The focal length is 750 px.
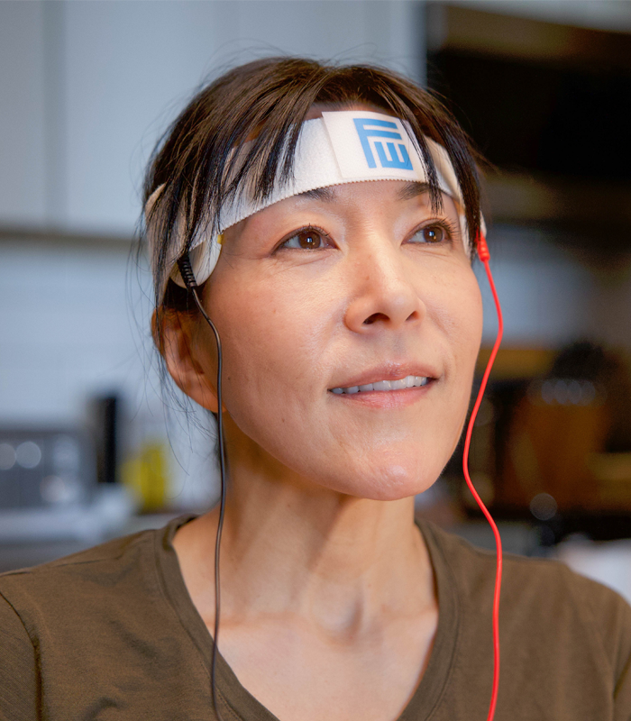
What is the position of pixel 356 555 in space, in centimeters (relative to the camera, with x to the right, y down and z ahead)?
(5, 23, 87)

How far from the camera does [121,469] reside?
7.63 ft

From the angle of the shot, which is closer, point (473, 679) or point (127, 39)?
point (473, 679)

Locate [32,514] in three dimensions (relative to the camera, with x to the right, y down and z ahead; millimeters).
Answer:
(-758, 411, 2000)

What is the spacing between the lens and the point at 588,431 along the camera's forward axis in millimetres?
2334

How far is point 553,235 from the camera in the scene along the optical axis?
2.78 metres

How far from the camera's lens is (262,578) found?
0.86m

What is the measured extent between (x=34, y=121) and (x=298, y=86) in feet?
5.12

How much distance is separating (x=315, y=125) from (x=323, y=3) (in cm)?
178

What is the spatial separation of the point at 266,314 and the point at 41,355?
1829mm

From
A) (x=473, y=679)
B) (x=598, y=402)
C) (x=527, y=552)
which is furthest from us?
(x=598, y=402)

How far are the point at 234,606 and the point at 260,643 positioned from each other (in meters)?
0.05

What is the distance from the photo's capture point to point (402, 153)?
81 cm

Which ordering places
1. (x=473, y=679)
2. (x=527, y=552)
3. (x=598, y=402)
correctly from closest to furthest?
1. (x=473, y=679)
2. (x=527, y=552)
3. (x=598, y=402)

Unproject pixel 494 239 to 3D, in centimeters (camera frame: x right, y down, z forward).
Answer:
(61, -41, 255)

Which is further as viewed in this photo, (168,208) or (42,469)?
(42,469)

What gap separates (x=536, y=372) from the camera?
2.60m

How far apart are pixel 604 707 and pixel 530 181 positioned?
1849 millimetres

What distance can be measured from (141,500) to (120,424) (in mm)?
243

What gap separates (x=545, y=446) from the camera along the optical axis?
2312mm

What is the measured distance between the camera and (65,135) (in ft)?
7.04

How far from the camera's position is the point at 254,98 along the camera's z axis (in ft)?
2.67

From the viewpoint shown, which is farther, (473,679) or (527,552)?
(527,552)
